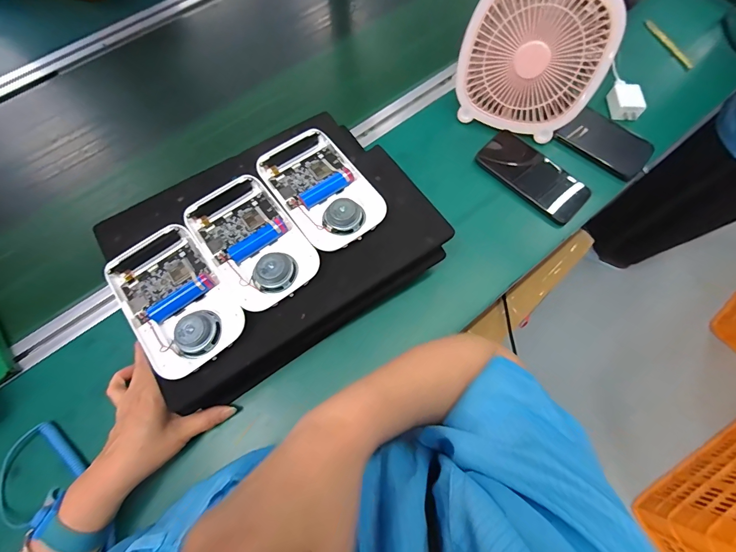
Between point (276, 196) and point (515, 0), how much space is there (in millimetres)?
383

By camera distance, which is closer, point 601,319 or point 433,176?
point 433,176

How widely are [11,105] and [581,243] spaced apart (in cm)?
100.6

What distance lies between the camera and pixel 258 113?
1.800 feet

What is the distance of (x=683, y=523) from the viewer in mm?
889

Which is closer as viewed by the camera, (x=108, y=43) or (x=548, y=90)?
(x=548, y=90)

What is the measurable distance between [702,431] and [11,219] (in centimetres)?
173.9

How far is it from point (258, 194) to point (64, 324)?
301 millimetres

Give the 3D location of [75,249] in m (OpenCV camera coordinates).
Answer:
(-0.397, -0.036, 0.479)

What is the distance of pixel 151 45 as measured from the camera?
60.9 centimetres

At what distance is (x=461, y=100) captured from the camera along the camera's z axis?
1.746 ft

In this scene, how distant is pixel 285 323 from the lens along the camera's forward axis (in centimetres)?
36.4

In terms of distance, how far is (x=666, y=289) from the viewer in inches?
46.99

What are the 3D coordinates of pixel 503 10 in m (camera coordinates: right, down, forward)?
(0.172, -0.336, 0.447)

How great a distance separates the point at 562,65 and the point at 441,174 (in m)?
0.205

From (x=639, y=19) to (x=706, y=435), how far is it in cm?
118.4

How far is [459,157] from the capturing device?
1.761 ft

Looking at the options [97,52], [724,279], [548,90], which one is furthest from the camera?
[724,279]

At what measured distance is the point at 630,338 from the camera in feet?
4.078

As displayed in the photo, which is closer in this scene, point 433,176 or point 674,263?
point 433,176

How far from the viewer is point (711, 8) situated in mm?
634

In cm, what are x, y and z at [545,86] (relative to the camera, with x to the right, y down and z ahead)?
(24.5, -26.3, 48.9)

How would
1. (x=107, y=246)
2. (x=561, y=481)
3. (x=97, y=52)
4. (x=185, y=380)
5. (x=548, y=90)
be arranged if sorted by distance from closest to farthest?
(x=561, y=481) < (x=185, y=380) < (x=107, y=246) < (x=548, y=90) < (x=97, y=52)
